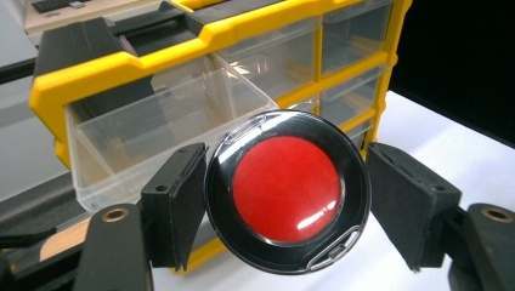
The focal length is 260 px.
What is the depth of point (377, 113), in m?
0.42
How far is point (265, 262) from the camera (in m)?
0.07
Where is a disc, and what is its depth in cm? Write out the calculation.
Position in the image: (287, 187)
Endpoints: (204, 192), (369, 192)
Size in the image = 369 − 204 = 165 px
Physical size ≈ 5.0 cm
Depth = focal length × physical size ÷ size in the image = 260 × 5.0 ÷ 165 = 7.9 cm
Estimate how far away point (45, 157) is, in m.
1.28
